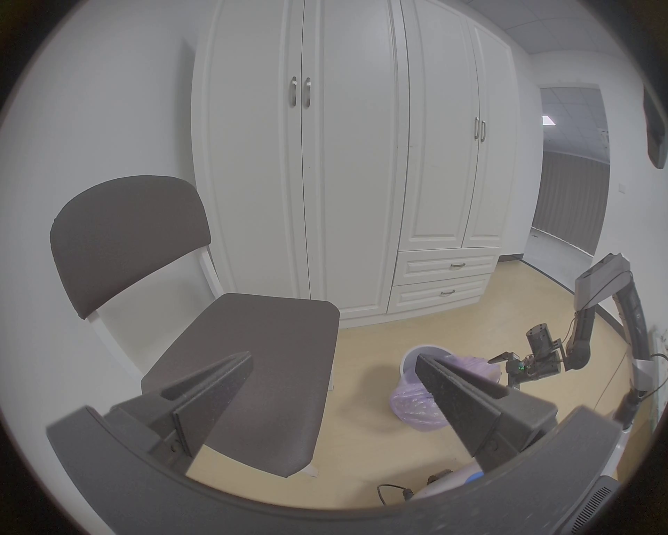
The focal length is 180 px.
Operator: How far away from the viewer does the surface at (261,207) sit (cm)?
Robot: 60.7
